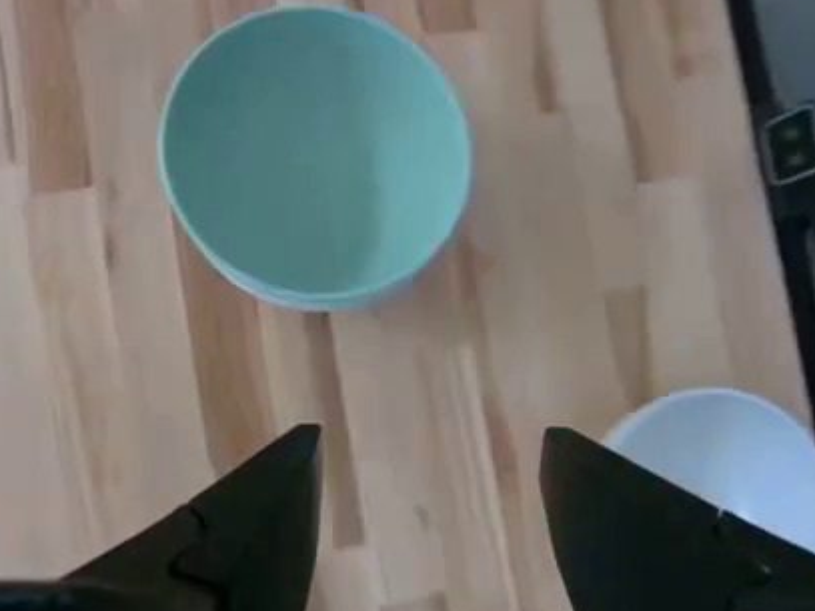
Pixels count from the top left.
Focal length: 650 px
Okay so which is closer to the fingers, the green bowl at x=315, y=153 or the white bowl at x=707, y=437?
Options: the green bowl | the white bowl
the green bowl
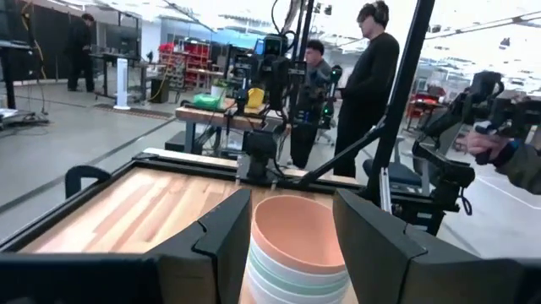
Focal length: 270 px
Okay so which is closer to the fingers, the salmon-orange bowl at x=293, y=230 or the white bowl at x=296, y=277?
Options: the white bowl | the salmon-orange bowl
the white bowl
